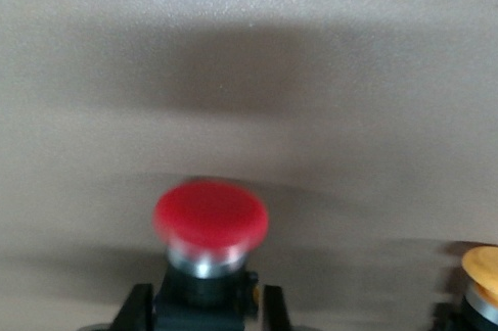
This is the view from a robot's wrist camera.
The separation between the fingertips and the button at (209, 271) measures 0.040 meters.
